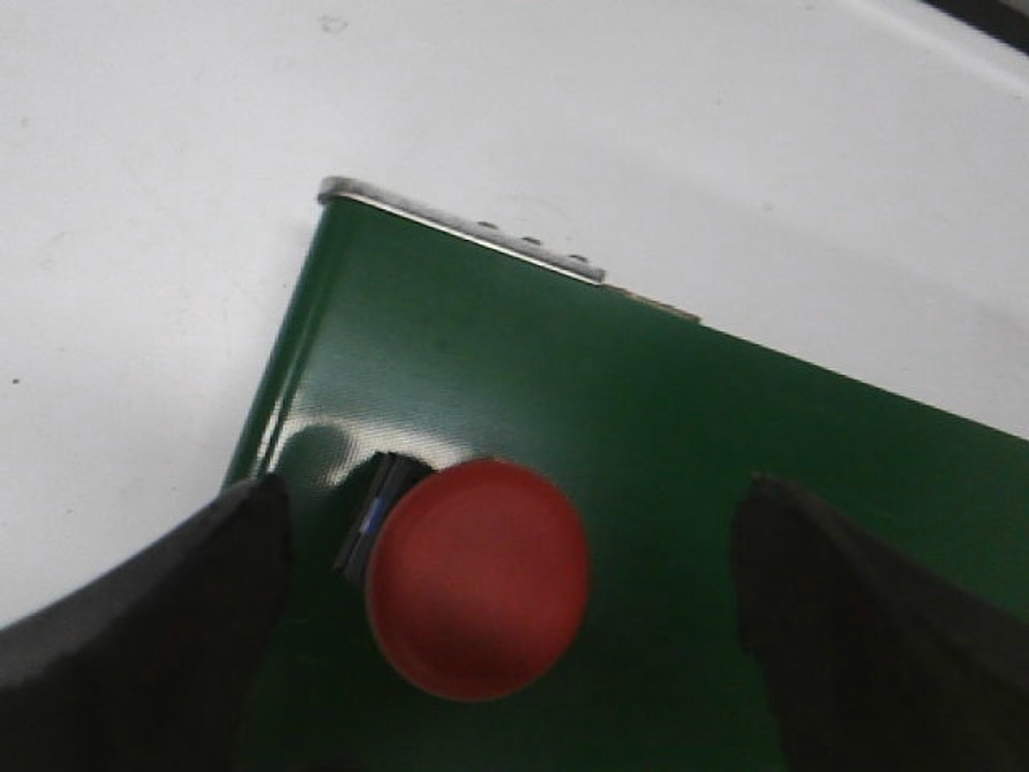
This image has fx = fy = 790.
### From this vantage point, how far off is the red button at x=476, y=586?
It's about 13.9 cm away.

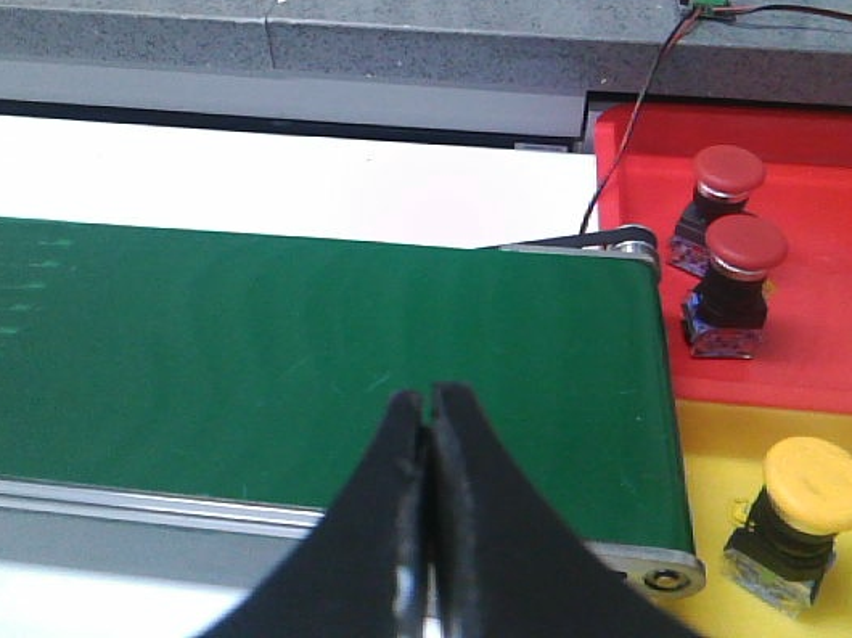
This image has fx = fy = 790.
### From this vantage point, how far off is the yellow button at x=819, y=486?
It's about 29.2 cm away.

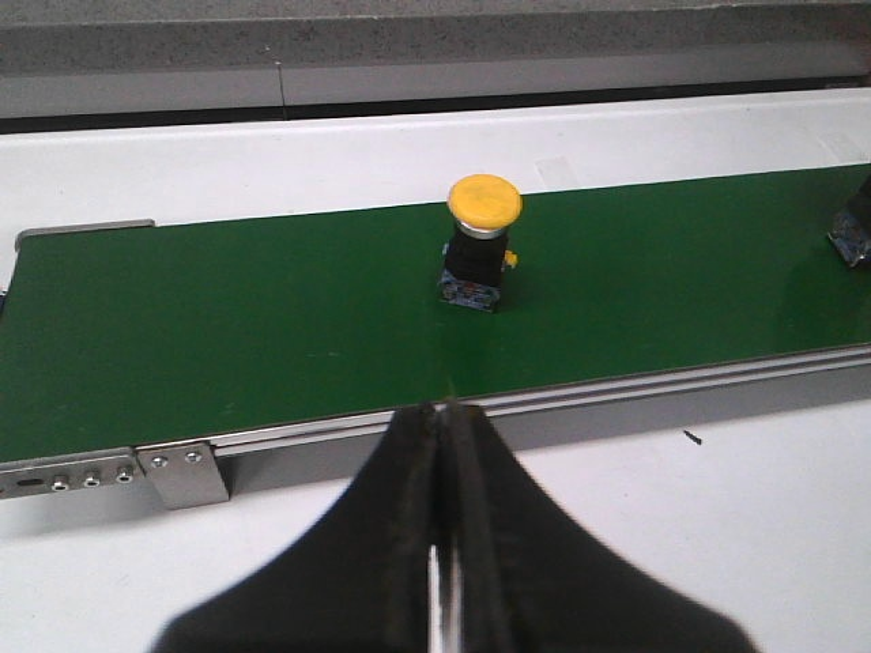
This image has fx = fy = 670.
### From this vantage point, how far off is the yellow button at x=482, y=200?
It's about 33.6 cm away.

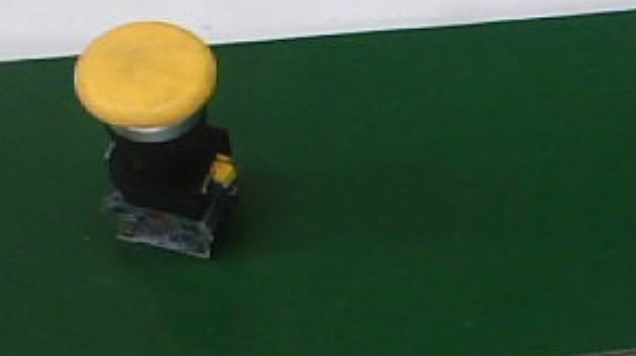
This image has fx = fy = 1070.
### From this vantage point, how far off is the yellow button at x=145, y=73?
It's about 29.5 cm away.

